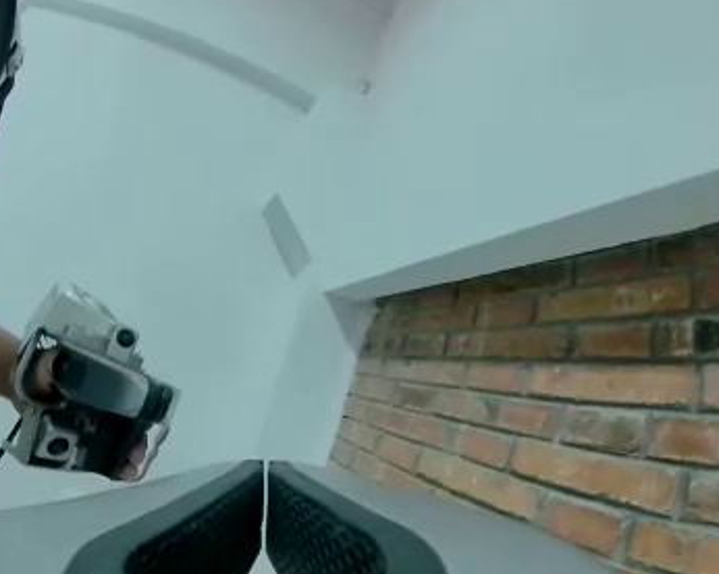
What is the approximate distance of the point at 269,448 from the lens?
68.7 centimetres

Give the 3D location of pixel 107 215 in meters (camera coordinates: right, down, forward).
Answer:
(-0.653, -0.210, 0.655)

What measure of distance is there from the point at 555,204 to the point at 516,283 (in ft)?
0.650

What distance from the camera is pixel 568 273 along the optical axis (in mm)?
482

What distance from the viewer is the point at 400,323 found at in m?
0.773

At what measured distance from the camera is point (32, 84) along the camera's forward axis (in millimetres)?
563

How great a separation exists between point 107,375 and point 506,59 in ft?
2.653

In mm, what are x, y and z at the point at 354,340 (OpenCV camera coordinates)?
(-12, 143, 851)

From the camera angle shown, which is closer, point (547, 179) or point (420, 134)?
point (547, 179)

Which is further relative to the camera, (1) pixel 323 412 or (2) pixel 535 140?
(1) pixel 323 412

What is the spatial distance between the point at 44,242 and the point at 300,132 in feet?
2.800

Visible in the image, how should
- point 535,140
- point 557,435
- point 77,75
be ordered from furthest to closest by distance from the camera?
point 77,75 → point 535,140 → point 557,435

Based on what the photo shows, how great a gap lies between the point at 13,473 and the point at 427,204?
3.684ft

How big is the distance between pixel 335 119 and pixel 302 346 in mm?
747

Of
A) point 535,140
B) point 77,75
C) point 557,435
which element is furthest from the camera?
point 77,75

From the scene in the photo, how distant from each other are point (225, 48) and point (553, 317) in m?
1.234

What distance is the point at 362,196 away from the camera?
873mm

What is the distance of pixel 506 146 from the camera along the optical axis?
0.496 m

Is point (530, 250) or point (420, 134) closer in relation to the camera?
point (530, 250)

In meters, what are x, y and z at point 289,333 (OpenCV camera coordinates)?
(-0.173, 0.118, 0.772)

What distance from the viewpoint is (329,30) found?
1.174 meters

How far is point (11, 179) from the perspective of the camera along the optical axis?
51.6 centimetres

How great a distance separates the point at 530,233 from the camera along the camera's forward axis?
0.421 m
